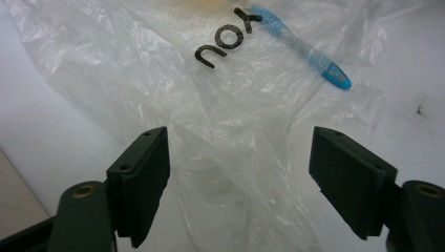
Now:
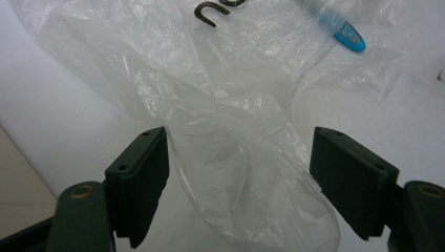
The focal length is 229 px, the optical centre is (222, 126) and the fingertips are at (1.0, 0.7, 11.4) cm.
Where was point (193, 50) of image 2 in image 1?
[194, 93]
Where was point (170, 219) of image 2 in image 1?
out of view
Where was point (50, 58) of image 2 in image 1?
[62, 98]
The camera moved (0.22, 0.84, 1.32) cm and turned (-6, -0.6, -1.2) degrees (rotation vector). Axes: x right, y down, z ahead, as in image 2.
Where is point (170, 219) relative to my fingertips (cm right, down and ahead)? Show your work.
Same point in image 1: out of view, so can't triangulate
Depth ≈ 14.7 cm
Right of the camera = (x - centre x) · depth / focal length = (170 - 222) · 14.7 / 229 = -3.3 cm
Down from the camera = (y - centre y) · depth / focal length = (219 - 126) · 14.7 / 229 = 6.0 cm
From the fingertips = (right, down, depth) - fingertips = (-3.3, 6.0, 14.7) - (1.0, 0.7, 11.4) = (-4.3, 5.3, 3.3) cm
Would closing now pinch that exact spot? no
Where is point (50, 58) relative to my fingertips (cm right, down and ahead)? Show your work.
Same point in image 1: (62, 98)
Lens distortion: small
Corrected for the turn = (62, 98) rotated by (6, 0.6, 1.2) degrees = (63, 70)
Shift in x = 63 - 50 = 13 px
Pixels from centre = 63 - 222 = -159 px
Depth = (focal length · move right - pixels from centre · move ahead) / shift = (229 · 0.22 - (-159) · 1.32) / 13 = (50.38 - (-209.88)) / 13 = 260.26 / 13 = 20.0 cm
Right of the camera ≈ -15.2 cm
Down from the camera ≈ -6.0 cm
From the fingertips = (right, down, depth) - fingertips = (-15.2, -6.0, 20.0) - (1.0, 0.7, 11.4) = (-16.2, -6.7, 8.6) cm
Would closing now pinch that exact spot? no
